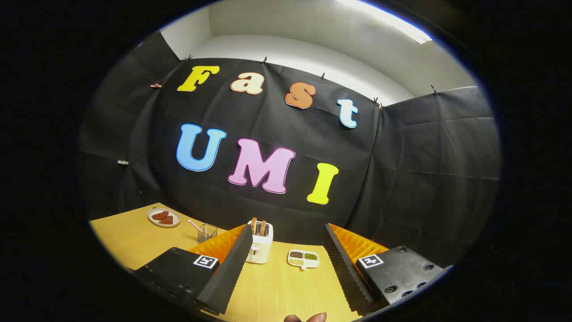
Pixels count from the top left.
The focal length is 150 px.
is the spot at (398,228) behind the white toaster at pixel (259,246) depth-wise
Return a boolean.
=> true
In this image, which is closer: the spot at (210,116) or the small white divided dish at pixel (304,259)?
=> the small white divided dish at pixel (304,259)
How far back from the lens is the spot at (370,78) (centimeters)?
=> 113.7 cm
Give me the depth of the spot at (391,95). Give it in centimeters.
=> 116.8 cm
